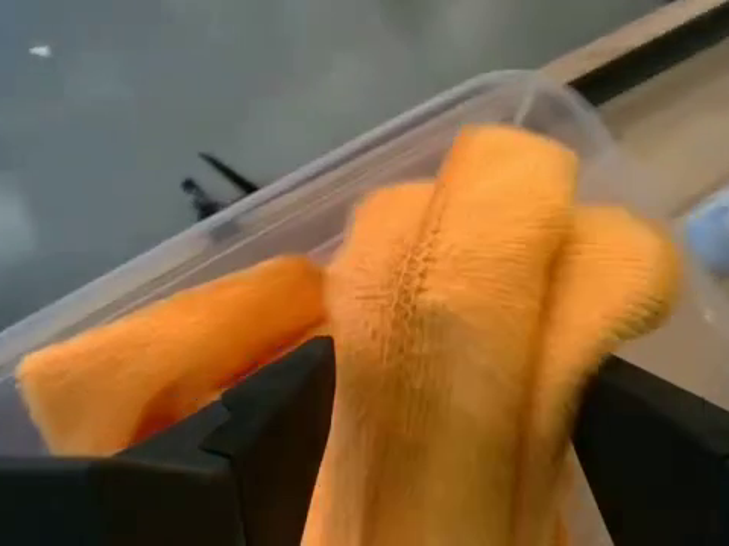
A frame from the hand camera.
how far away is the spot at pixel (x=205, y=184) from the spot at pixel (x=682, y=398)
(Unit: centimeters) Somewhere around 31.4 cm.
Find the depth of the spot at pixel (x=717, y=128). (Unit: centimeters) It's roughly 33.2 cm from the lens.
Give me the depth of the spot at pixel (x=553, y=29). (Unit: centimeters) It's 34.7 cm away.
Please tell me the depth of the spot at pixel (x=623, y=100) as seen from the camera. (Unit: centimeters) About 33.7 cm.
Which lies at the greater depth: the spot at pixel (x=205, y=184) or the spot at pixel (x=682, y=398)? That's the spot at pixel (x=205, y=184).
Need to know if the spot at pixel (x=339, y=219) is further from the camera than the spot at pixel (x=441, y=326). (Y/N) Y
